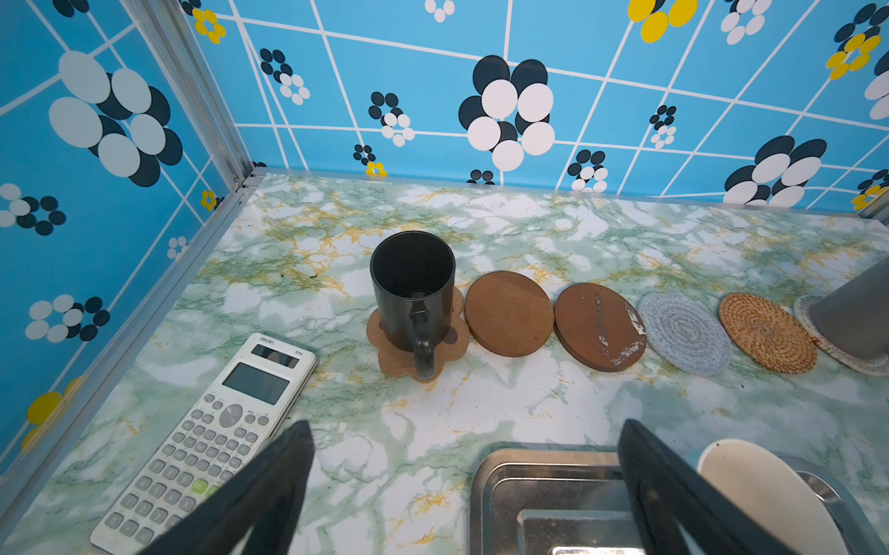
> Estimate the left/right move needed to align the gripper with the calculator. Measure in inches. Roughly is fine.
8 to the left
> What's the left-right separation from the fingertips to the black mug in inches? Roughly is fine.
2 to the left
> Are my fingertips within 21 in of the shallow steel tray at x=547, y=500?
Yes.
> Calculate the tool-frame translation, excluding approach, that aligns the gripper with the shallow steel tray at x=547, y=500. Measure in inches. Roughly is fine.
3 to the right / 8 down
